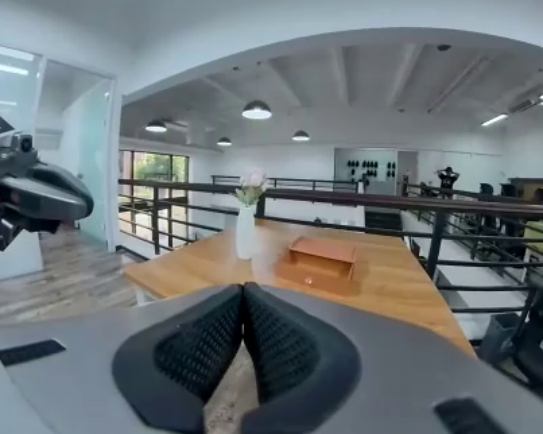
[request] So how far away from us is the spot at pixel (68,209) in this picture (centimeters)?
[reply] 14.5 centimeters
